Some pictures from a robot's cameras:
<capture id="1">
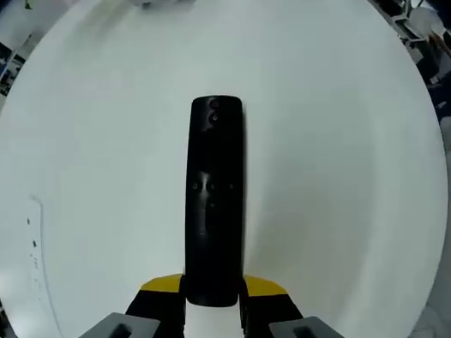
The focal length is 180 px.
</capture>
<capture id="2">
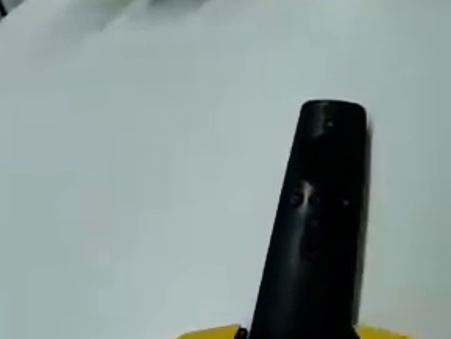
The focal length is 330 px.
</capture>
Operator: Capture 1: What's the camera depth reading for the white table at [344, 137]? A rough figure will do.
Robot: 13cm
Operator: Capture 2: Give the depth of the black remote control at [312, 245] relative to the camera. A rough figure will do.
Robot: 12cm
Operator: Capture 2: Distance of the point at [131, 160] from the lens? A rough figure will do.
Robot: 20cm
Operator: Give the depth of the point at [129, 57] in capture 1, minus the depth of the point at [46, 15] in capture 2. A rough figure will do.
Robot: -34cm
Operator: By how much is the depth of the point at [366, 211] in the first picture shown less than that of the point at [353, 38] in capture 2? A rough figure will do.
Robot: 11cm
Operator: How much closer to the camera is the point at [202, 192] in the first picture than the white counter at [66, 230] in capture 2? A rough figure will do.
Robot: 7cm
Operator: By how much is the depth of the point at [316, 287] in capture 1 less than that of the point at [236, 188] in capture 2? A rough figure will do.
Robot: 6cm
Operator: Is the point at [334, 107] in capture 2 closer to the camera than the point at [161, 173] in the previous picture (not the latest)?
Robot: no
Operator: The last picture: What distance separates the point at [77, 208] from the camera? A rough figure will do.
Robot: 19cm
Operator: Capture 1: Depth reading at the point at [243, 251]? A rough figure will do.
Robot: 12cm
